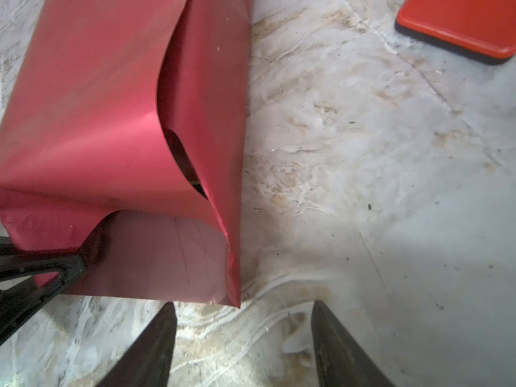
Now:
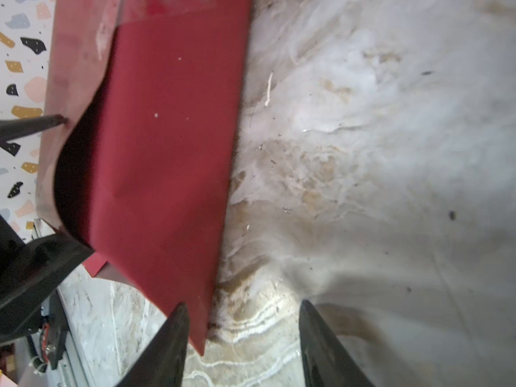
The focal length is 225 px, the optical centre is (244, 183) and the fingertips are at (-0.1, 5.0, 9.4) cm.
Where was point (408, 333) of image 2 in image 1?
[348, 289]
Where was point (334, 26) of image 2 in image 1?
[295, 84]
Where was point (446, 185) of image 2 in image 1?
[365, 189]
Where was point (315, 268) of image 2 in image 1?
[281, 253]
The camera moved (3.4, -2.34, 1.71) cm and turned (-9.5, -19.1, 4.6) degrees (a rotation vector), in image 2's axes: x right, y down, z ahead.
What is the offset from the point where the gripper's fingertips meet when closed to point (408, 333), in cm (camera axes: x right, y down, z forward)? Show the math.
In image 1: (348, 289)
Lens distortion: small
Corrected for the turn = (348, 289) rotated by (9.5, 19.1, -4.6) degrees = (457, 253)
Shift in y = 253 - 333 = -80 px
Pixels from centre = 253 - 183 = 70 px
Depth = (focal length × move down - pixels from centre × move ahead) / shift = (225 × (-2.34) - 70 × 1.71) / (-80) = (-526.5 - 119.7) / (-80) = -646.2 / (-80) = 8.1 cm
Right of the camera ≈ 5.9 cm
Down from the camera ≈ 5.1 cm
From the fingertips = (right, down, depth) - fingertips = (5.9, 5.1, 8.1) - (-0.1, 5.0, 9.4) = (6.0, 0.1, -1.3) cm
Between the fingers? no
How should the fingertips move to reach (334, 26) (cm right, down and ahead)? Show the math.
In image 1: (295, 84)
Lens distortion: small
Corrected for the turn = (295, 84) rotated by (9.5, 19.1, -4.6) degrees = (382, 7)
Shift in x = 382 - 334 = 48 px
Pixels from centre = 382 - 244 = 138 px
Depth = (focal length × move right - pixels from centre × move ahead) / shift = (225 × 3.4 - 138 × 1.71) / 48 = (765 - 235.98) / 48 = 529.02 / 48 = 11.0 cm
Right of the camera ≈ 4.4 cm
Down from the camera ≈ -7.2 cm
From the fingertips = (right, down, depth) - fingertips = (4.4, -7.2, 11.0) - (-0.1, 5.0, 9.4) = (4.5, -12.2, 1.6) cm
Between the fingers? no
